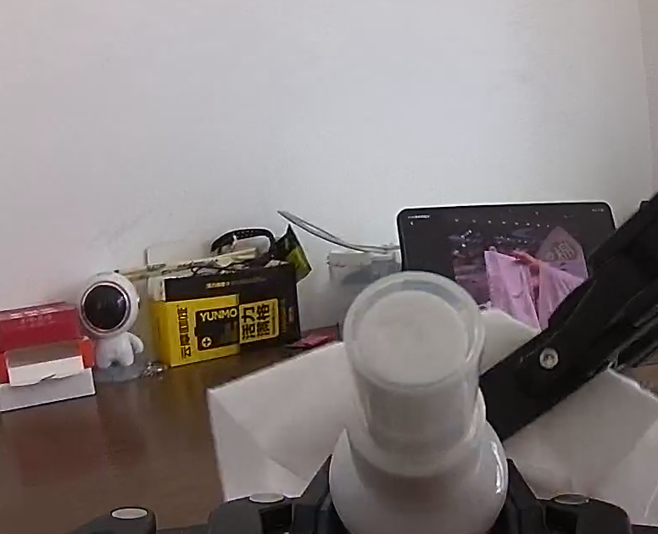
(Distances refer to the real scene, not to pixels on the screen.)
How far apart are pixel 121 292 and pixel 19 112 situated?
0.890ft

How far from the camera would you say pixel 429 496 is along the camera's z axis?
9.4cm

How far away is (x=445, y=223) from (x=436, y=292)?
682 millimetres

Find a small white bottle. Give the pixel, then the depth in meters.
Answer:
[415, 428], 0.084 meters

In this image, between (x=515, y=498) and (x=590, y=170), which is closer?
(x=515, y=498)

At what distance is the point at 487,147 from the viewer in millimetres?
1128

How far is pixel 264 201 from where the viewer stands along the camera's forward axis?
917 mm

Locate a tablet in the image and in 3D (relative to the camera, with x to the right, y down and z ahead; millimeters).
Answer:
[503, 258], at (207, -11, 738)

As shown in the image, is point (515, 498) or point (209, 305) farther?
point (209, 305)

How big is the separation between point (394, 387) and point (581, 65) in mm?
1363

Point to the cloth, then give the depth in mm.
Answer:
(617, 449), 152 mm

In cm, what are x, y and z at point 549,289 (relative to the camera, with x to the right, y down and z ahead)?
(26.2, 2.5, 72.6)

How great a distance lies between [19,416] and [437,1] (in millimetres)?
919

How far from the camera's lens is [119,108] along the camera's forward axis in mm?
797

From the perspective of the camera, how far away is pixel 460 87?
108.2cm

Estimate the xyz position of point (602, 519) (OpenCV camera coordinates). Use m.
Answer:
(0.042, 0.039, 0.086)

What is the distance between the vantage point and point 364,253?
2.771 ft

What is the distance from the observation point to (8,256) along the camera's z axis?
0.730 meters

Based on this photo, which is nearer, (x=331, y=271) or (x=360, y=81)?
(x=331, y=271)

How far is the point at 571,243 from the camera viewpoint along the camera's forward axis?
749 mm
